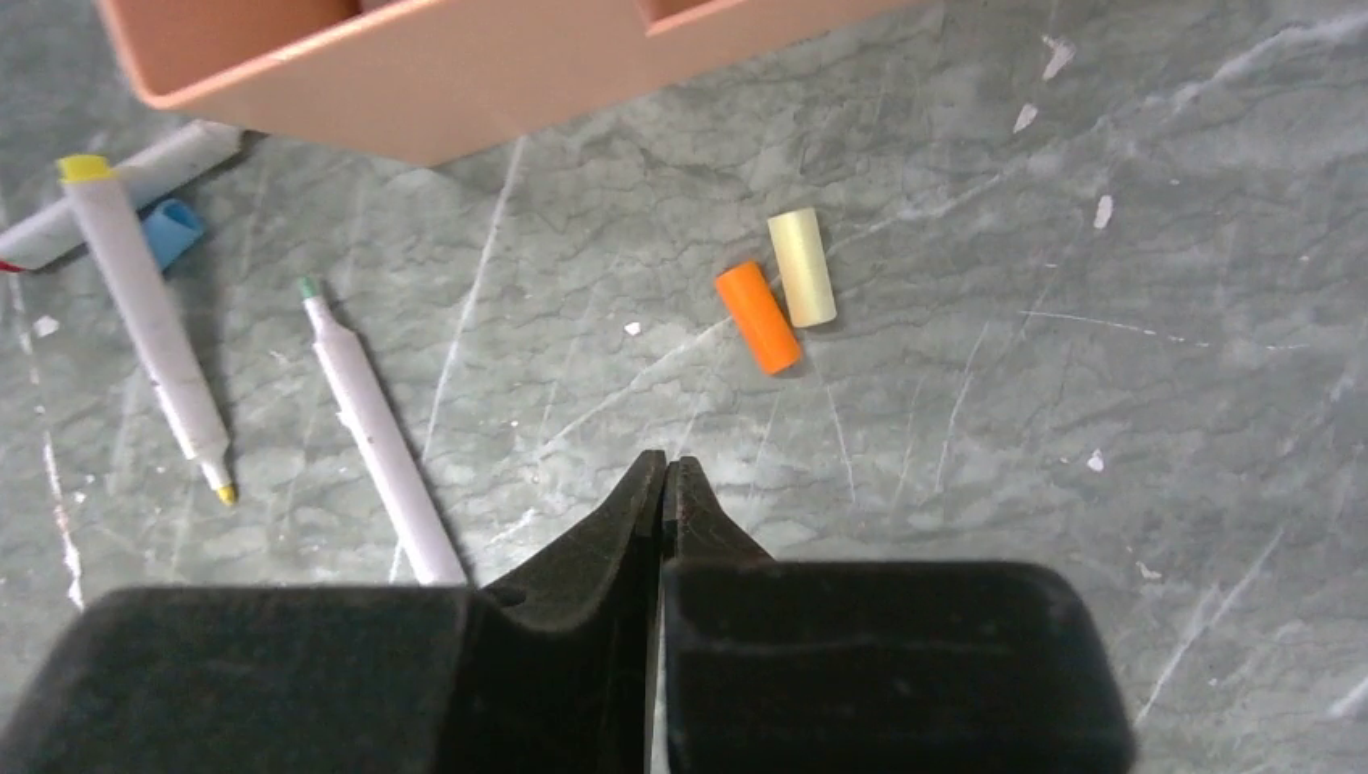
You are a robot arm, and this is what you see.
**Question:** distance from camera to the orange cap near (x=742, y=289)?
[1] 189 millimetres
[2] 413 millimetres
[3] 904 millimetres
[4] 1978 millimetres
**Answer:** [1] 189 millimetres

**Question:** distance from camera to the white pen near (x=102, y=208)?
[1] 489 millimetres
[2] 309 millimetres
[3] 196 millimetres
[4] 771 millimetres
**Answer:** [3] 196 millimetres

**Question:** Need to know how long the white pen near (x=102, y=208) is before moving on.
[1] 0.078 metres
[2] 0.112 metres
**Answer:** [2] 0.112 metres

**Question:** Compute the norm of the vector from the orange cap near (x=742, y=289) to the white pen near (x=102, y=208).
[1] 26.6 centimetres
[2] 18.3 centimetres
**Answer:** [2] 18.3 centimetres

